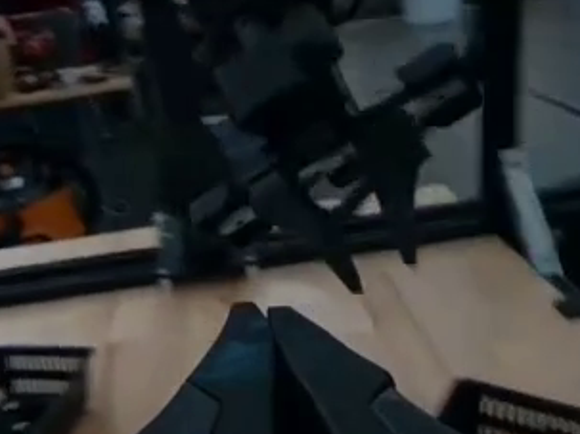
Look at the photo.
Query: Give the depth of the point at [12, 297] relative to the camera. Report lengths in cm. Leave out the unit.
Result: 75.9
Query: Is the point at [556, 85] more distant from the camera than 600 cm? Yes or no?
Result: no
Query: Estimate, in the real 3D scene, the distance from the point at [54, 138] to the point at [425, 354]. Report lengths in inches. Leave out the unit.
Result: 109.7
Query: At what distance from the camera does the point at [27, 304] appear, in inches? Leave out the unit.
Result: 29.8
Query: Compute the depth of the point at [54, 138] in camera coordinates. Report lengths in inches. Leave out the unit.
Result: 118.0
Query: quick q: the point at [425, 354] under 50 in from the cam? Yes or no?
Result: yes
